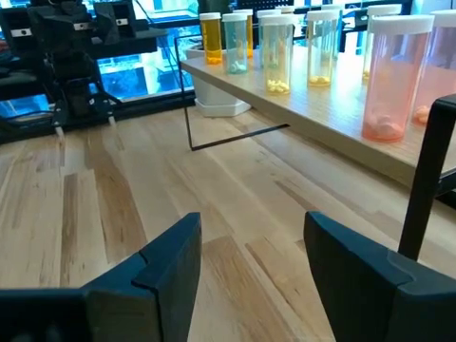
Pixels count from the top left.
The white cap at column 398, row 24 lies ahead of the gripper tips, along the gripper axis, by 68 mm.
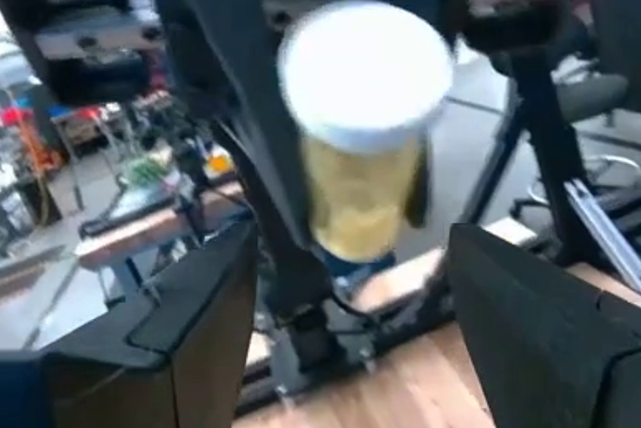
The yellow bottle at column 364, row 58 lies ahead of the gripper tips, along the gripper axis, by 13 mm.
